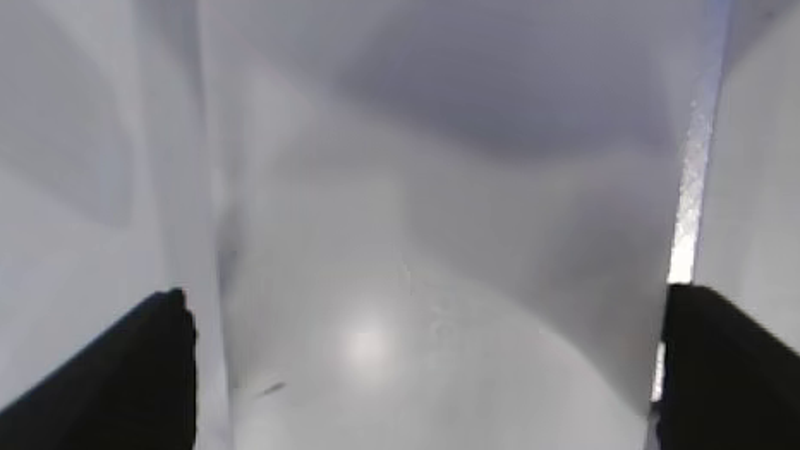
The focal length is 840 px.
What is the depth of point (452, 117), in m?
0.11
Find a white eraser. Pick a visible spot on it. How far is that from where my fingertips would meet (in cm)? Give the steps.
Where the fingertips would meet: pixel (425, 341), depth ≈ 12.1 cm
White eraser: pixel (447, 127), depth ≈ 10.7 cm
Forward = object depth - fingertip depth = 10.7 - 12.1 = -1.4 cm
Right of the fingertips ≈ 0.3 cm
Down from the fingertips ≈ -3.0 cm
Straight-line distance = √(forward² + right² + down²) = √((-1.4)² + 0.3² + (-3.0)²) = 3.3 cm
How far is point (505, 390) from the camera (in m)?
0.12
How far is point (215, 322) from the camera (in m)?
0.17
